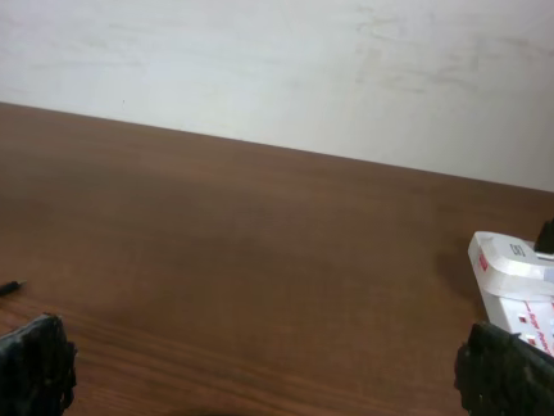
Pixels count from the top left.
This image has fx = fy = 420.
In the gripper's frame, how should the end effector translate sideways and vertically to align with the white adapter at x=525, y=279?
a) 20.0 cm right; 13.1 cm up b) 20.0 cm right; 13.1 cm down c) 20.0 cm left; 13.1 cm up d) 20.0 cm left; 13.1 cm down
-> b)
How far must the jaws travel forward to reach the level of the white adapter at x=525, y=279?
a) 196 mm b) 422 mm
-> a)
